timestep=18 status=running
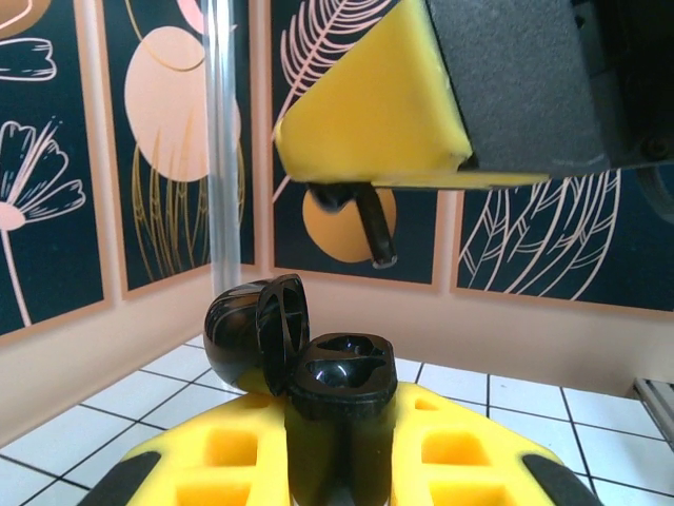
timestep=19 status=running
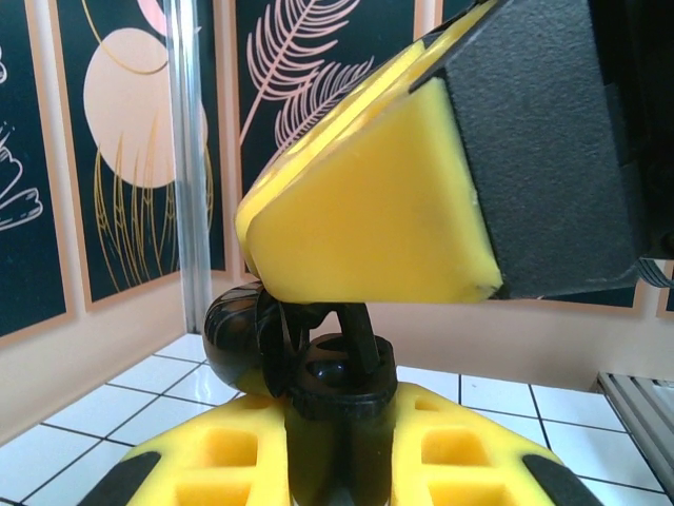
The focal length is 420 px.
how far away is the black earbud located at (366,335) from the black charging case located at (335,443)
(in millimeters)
21

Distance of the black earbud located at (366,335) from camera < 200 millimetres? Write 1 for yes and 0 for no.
1

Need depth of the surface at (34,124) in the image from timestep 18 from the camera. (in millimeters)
488

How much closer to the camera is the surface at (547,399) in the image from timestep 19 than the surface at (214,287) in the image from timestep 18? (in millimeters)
262

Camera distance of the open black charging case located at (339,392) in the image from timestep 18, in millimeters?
71

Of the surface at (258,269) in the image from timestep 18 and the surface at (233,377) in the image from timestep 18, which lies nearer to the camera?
surface at (233,377) in the image from timestep 18

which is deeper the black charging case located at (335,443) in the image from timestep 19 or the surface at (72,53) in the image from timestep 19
surface at (72,53) in the image from timestep 19

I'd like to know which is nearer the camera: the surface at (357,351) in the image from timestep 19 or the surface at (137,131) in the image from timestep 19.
surface at (357,351) in the image from timestep 19

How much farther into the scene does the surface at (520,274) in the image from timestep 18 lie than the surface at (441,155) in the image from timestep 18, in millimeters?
587

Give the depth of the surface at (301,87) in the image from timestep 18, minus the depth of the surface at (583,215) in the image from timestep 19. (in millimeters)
667

